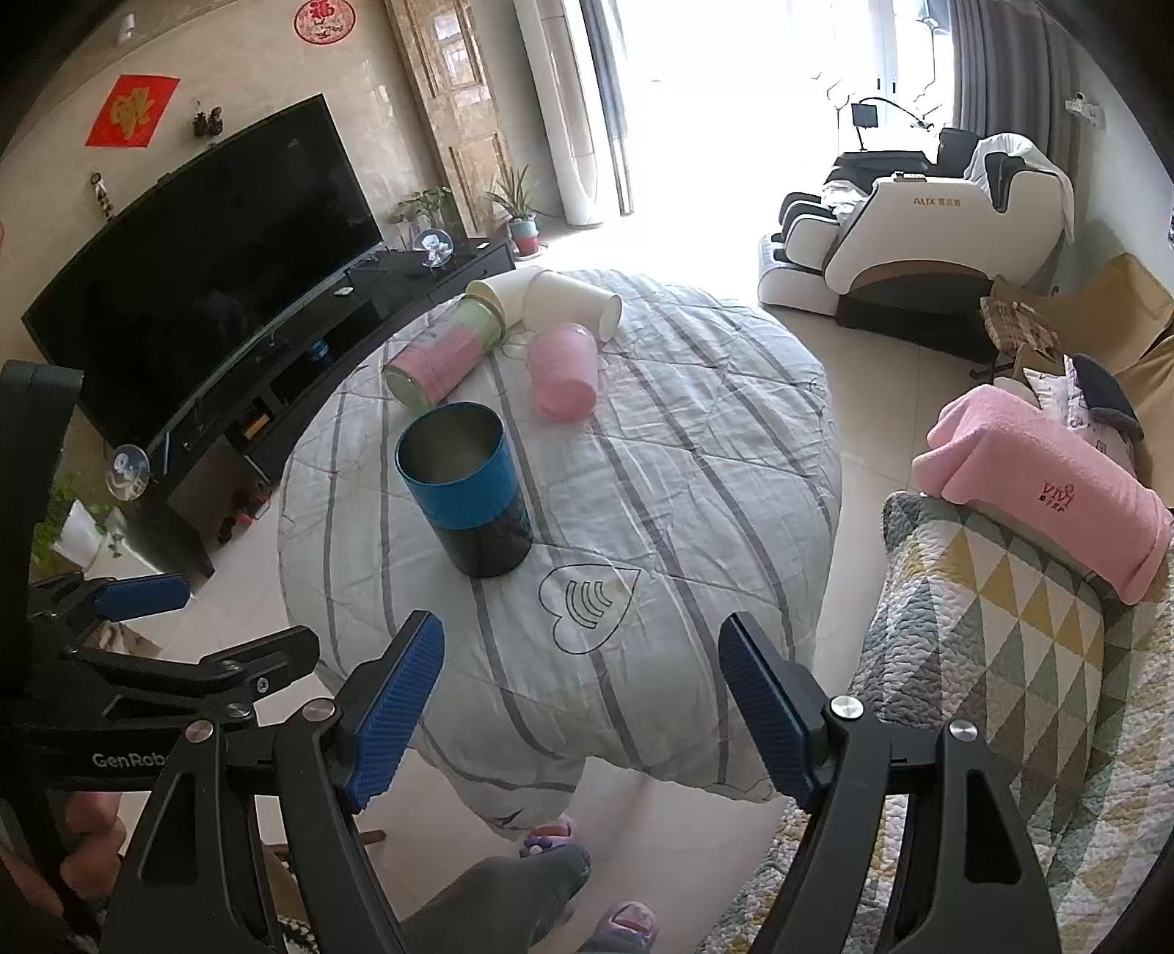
Relative position in the image: is the cloth at x=690, y=505 right or left of the blue cup?
(A) left
(B) right
=> (B) right
Does the blue cup have a width below 100 mm?
(A) Yes
(B) No
=> (A) Yes
